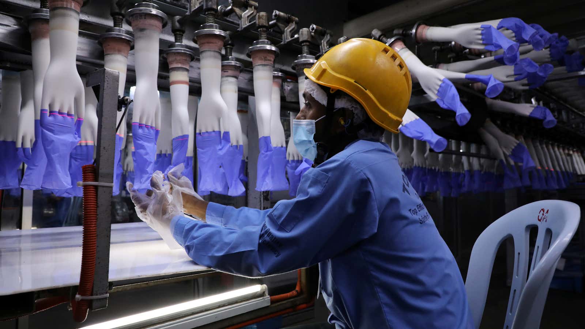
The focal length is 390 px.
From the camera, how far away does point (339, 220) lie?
3.40 ft

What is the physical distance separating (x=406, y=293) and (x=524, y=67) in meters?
1.70

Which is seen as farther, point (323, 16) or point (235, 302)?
point (323, 16)

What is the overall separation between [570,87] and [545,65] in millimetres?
1820

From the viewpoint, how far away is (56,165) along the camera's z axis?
1267 mm

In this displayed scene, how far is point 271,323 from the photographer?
2.35 m

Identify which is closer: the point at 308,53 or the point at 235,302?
the point at 235,302

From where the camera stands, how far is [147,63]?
5.03 feet

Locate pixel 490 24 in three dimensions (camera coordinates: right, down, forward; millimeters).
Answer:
(1038, -732, 2023)

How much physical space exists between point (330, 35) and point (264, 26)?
0.50 metres

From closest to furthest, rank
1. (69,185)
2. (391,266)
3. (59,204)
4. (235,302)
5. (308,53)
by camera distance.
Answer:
(391,266) → (69,185) → (235,302) → (308,53) → (59,204)

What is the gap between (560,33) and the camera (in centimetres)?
334

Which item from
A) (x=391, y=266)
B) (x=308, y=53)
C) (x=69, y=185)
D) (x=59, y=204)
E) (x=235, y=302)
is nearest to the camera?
(x=391, y=266)

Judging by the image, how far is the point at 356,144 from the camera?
119 centimetres

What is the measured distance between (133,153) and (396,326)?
114 centimetres

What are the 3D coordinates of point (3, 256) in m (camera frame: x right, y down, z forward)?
(-0.89, 0.28, 1.19)

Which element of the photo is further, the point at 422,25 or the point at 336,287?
the point at 422,25

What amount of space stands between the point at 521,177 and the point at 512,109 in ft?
2.28

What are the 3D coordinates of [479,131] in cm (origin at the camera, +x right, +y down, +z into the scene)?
(154, -28, 318)

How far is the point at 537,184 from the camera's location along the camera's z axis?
3447 millimetres

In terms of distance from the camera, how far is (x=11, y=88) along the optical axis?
62.1 inches

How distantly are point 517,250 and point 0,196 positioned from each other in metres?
2.65

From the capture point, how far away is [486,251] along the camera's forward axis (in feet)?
5.13
